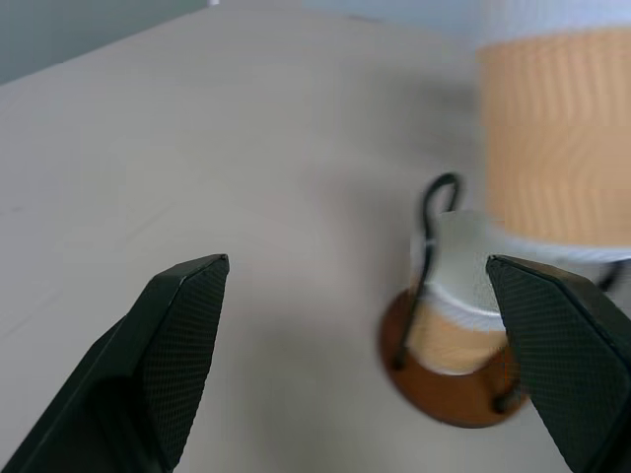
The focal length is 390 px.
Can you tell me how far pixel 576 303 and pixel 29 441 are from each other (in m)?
0.090

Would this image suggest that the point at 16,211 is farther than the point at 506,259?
Yes

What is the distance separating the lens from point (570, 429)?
7.0 cm

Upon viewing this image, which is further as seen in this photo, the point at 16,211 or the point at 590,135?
the point at 16,211

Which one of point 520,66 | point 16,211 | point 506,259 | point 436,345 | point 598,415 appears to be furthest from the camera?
point 16,211

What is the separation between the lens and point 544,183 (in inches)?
5.40

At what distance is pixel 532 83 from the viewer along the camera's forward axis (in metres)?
0.133

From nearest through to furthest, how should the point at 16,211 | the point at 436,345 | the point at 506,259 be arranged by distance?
1. the point at 506,259
2. the point at 436,345
3. the point at 16,211

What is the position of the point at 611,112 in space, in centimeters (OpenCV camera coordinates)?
(9.4, -4.0, 12.2)

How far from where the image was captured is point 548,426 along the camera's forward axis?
3.02 inches

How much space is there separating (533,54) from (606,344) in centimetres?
10.9

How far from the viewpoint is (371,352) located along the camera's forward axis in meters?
0.260

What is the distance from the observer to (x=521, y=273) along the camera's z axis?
0.290 ft

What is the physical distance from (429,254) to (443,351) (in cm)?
7.3

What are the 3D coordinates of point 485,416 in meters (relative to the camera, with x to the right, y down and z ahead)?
(0.101, 0.107, 0.229)

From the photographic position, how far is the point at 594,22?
119mm

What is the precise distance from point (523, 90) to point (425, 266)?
8.7 cm

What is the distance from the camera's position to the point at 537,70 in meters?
0.131

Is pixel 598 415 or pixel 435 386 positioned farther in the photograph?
pixel 435 386

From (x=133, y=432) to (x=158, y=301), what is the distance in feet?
0.071

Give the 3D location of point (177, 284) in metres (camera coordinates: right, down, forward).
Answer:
(-0.026, 0.009, 0.075)

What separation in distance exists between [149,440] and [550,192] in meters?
0.142

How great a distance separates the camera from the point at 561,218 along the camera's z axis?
0.136 m
